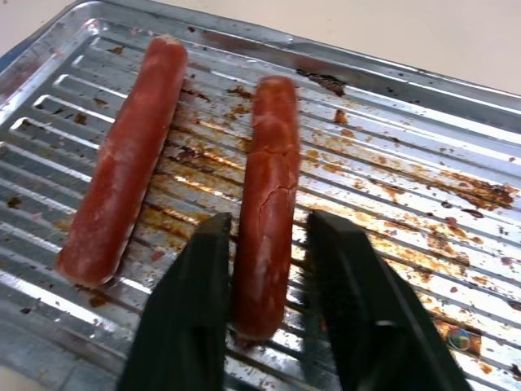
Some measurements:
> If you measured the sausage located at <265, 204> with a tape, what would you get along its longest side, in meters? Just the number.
0.090
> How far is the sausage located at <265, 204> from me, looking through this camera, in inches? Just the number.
3.7
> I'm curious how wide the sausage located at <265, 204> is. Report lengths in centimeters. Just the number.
1.5
